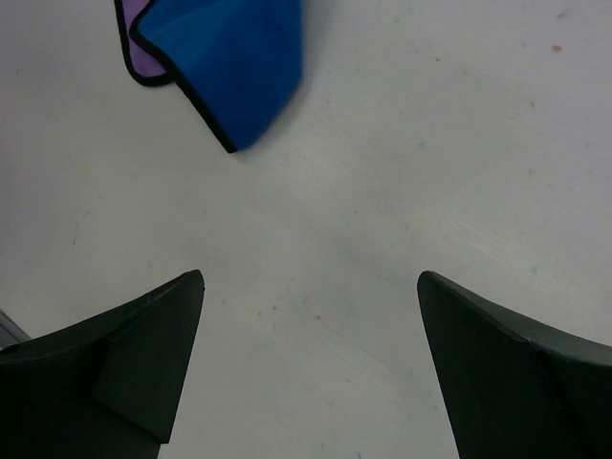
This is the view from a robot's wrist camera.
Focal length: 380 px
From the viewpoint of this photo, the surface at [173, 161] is 36 centimeters away.
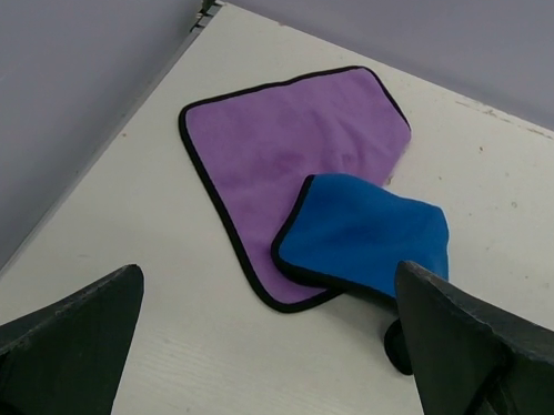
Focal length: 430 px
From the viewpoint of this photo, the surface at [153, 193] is 46 centimeters away.
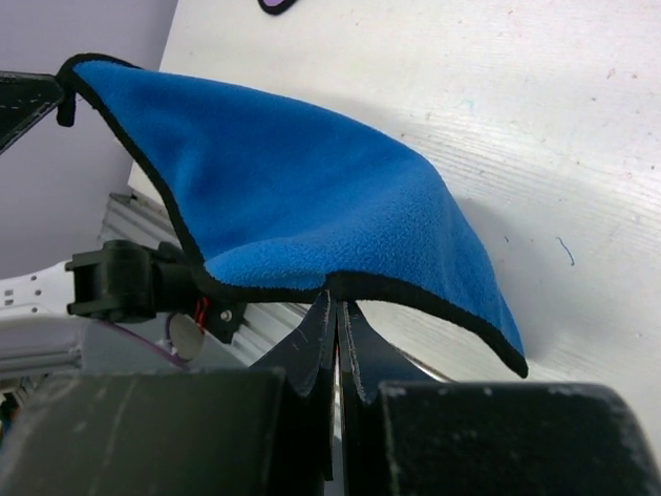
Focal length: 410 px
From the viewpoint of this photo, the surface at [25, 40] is 57 centimeters away.
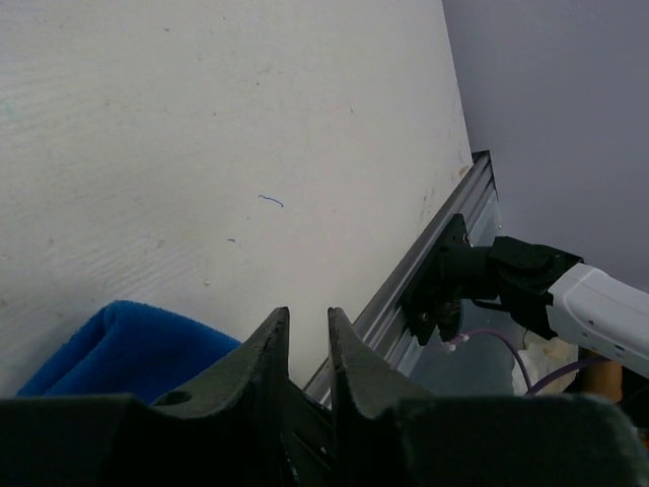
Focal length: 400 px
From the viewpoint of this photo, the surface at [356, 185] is 36 centimeters away.
